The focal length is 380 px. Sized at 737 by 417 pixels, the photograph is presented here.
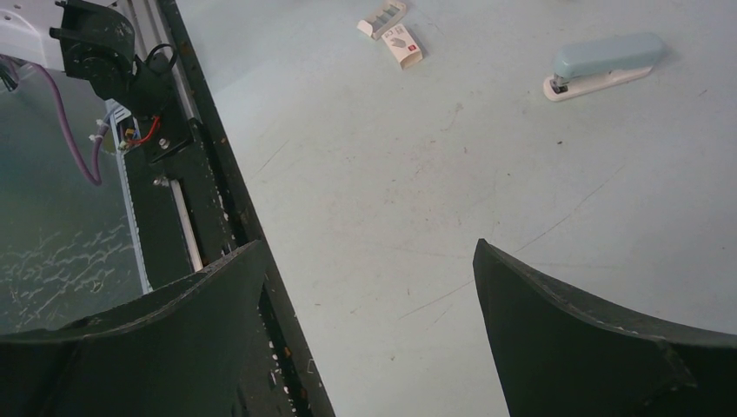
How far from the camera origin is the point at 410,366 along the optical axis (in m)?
0.343

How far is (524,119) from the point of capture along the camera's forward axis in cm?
40.4

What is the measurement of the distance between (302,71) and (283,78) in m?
0.028

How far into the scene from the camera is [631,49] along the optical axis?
1.162ft

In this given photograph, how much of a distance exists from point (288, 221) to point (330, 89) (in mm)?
184

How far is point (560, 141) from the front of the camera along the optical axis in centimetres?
38.5

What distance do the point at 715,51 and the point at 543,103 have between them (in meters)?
0.172

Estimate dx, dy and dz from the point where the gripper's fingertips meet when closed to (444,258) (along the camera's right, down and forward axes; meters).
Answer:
(0.074, 0.032, 0.221)

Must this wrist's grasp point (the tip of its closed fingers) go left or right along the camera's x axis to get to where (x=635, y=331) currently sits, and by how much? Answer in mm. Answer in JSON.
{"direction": "right", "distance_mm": 49}

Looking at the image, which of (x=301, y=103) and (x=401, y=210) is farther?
(x=301, y=103)

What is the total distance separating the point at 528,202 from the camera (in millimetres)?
370

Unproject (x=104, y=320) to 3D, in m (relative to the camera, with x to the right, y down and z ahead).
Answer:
(-0.055, 0.023, 0.076)

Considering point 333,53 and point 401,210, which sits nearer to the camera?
point 401,210

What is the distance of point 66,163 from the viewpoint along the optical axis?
0.559 metres

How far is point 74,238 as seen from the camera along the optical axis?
0.499 metres

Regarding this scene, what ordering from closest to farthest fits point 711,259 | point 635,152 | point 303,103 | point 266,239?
point 711,259
point 635,152
point 266,239
point 303,103

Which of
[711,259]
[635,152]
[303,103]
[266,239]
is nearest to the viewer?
[711,259]

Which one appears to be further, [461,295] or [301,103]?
[301,103]

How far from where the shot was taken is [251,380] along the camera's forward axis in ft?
1.219

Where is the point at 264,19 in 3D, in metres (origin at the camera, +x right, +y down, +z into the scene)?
(-0.164, -0.289, 0.569)

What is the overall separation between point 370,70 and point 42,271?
50.7 centimetres

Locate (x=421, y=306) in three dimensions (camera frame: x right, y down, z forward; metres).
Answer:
(0.047, 0.094, 0.360)

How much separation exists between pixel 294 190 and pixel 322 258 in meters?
0.093

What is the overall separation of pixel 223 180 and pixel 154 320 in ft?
1.451

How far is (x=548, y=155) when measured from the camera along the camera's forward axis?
15.08 inches

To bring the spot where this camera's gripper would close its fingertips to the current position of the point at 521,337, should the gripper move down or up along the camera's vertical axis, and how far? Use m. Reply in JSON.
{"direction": "down", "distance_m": 0.018}

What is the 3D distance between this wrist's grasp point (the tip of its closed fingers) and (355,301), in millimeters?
241
